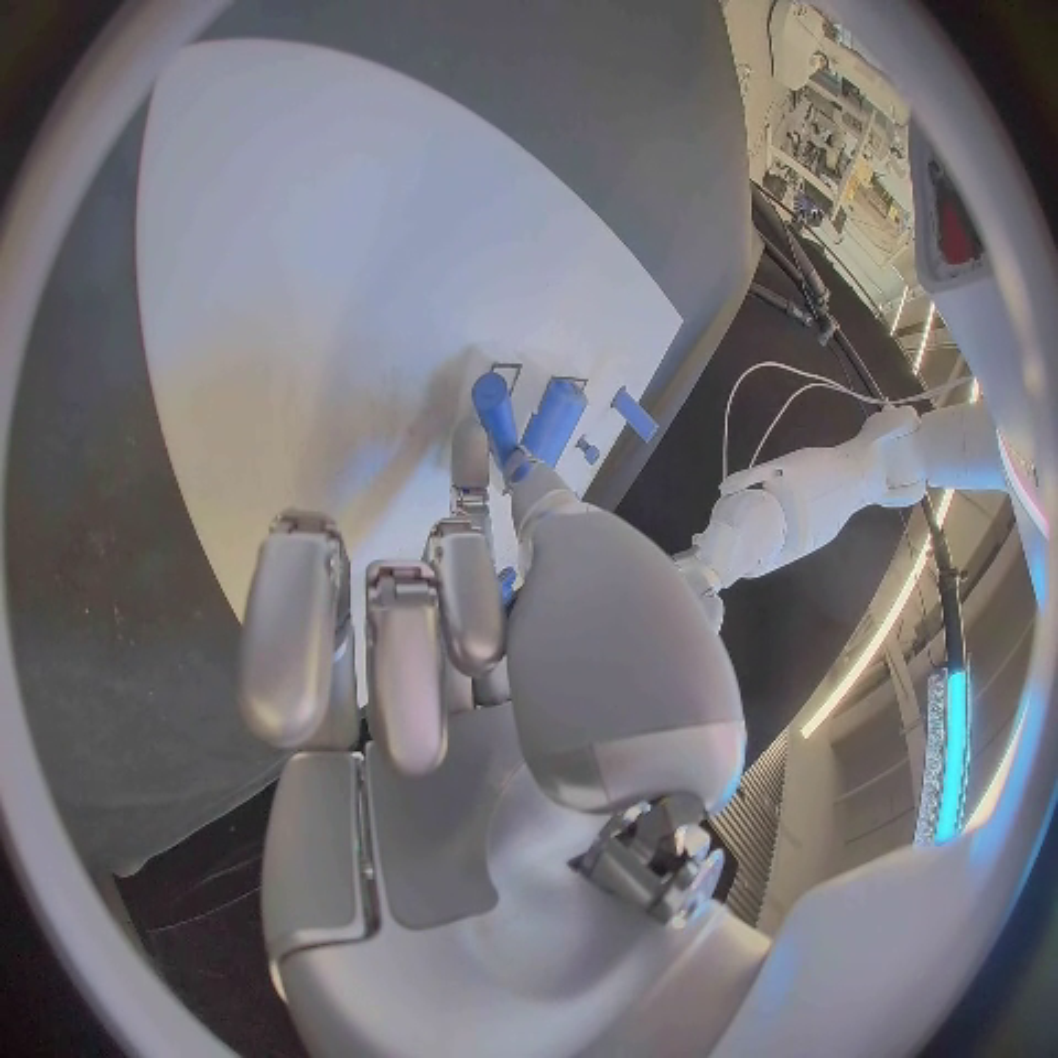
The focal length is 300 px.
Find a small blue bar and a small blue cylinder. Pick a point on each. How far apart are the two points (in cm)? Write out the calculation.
Small blue bar: pixel (627, 406), depth: about 24.0 cm
Small blue cylinder: pixel (552, 424), depth: about 15.2 cm
Gap in the image plane: about 8.6 cm
Depth gap = 24.0 - 15.2 = 8.8 cm
Distance = sqrt(gap in the image plane^2 + depth gap^2) = sqrt(8.6^2 + 8.8^2) = 12.3 cm
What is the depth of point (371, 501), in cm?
12.8
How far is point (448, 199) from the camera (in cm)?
7.0
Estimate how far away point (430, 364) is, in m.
0.11
